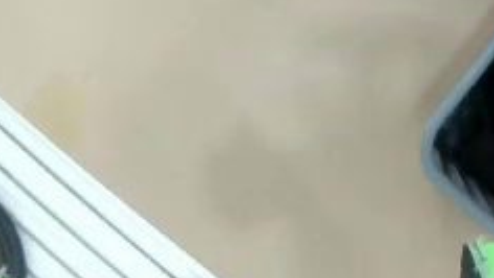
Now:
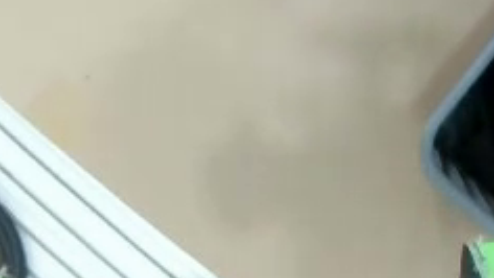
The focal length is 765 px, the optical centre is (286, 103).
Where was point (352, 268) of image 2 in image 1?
[352, 268]
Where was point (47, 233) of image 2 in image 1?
[46, 232]
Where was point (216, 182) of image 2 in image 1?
[216, 183]
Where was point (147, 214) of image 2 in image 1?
[147, 214]
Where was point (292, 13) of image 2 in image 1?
[292, 13]
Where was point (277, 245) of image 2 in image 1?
[277, 245]
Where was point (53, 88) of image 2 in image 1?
[53, 88]
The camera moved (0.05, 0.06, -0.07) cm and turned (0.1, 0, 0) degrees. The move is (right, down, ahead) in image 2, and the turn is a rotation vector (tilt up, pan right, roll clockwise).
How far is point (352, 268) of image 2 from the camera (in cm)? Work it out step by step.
Same point in image 1: (352, 268)
Lens distortion: small
With the camera's turn undone = (352, 268) rotated by (-0.1, 0, 0) degrees = (352, 269)
Shift in y = 269 - 268 = 1 px, too small to triangulate
Depth by eye: about 49.0 cm
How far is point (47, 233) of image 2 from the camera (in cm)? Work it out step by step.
Same point in image 1: (46, 232)
Lens distortion: too large to triangulate
Depth by eye: about 66.6 cm
